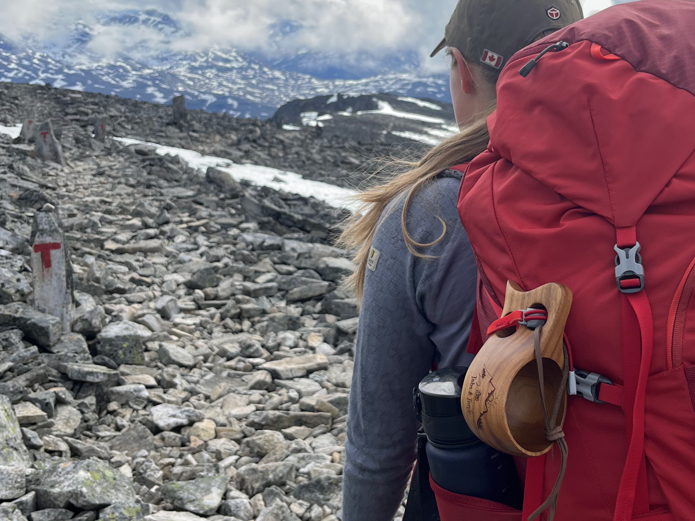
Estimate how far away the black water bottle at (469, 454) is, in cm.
139.6
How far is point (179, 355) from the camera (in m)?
6.113
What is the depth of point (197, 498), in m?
4.012
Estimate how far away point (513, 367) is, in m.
1.209
